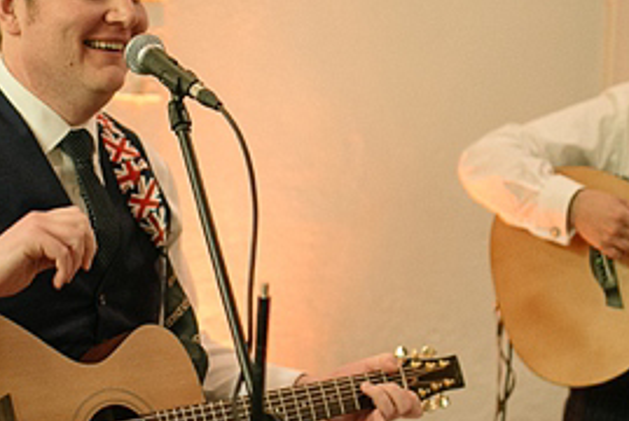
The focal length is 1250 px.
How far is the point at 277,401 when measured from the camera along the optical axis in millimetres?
2405

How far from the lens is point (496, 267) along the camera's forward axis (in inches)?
136

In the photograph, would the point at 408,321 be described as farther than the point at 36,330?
Yes

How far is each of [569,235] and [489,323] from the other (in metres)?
1.03

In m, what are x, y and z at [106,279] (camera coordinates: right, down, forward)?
(-0.41, 0.13, 2.44)

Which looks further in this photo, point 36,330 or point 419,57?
point 419,57

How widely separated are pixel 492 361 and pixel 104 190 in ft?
6.97

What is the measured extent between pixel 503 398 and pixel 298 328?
676mm

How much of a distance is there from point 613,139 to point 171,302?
144 centimetres

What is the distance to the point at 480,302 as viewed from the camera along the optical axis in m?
4.24

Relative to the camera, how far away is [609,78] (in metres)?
4.48

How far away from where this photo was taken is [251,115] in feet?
12.3

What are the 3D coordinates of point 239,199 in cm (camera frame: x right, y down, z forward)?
(-22, -3, 372)

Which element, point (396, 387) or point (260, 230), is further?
point (260, 230)

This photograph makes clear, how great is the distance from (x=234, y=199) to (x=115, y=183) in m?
1.17

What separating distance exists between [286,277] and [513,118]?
1022 millimetres

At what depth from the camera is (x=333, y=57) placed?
3.89 meters

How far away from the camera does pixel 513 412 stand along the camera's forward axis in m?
4.36

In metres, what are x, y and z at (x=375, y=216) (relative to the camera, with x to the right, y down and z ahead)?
(0.19, 0.02, 4.02)

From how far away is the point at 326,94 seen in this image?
3.89 metres

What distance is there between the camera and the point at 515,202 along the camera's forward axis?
3336 millimetres
